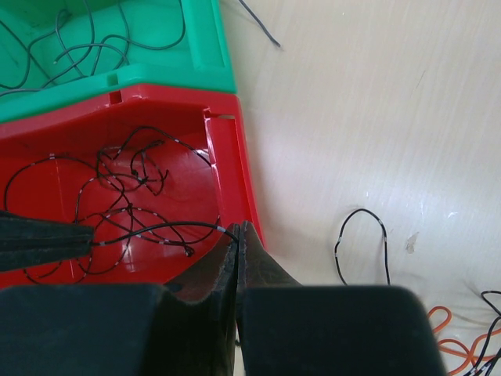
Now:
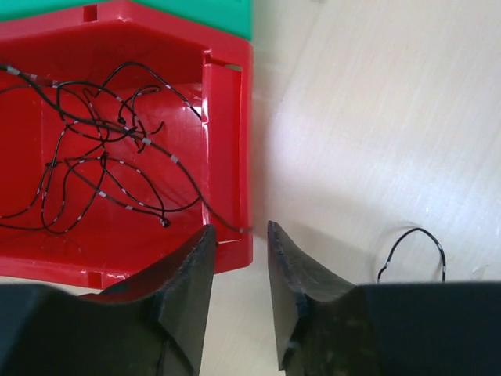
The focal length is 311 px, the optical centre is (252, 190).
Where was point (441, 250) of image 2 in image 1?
[381, 224]
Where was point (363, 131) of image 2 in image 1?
[311, 137]
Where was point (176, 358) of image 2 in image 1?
on the gripper
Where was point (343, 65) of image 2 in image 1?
[289, 87]
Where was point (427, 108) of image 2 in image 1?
[357, 115]
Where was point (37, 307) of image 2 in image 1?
on the gripper
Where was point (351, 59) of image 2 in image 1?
[295, 82]
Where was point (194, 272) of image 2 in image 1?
on the gripper
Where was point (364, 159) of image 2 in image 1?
[314, 159]
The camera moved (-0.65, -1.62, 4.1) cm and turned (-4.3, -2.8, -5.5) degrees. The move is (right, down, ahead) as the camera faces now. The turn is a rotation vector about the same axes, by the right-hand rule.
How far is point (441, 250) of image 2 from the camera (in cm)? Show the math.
In image 1: (381, 224)
Lens distortion: small
Without the rotation = (381, 224) rotated by (4.3, 2.8, 5.5) degrees = (395, 214)
Shift in x = 395 - 441 = -46 px
Pixels from centre = 395 - 252 = 143 px
Depth = (focal length * move right - pixels from centre * move ahead) / shift = (311 * (-0.65) - 143 * 4.1) / (-46) = (-202.15 - 586.3) / (-46) = -788.45 / (-46) = 17.1 cm
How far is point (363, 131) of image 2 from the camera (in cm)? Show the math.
In image 1: (311, 137)
Lens distortion: small
Without the rotation = (311, 137) rotated by (4.3, 2.8, 5.5) degrees = (334, 119)
Shift in x = 334 - 363 = -29 px
Pixels from centre = 334 - 252 = 82 px
Depth = (focal length * move right - pixels from centre * move ahead) / shift = (311 * (-0.65) - 82 * 4.1) / (-29) = (-202.15 - 336.2) / (-29) = -538.35 / (-29) = 18.6 cm
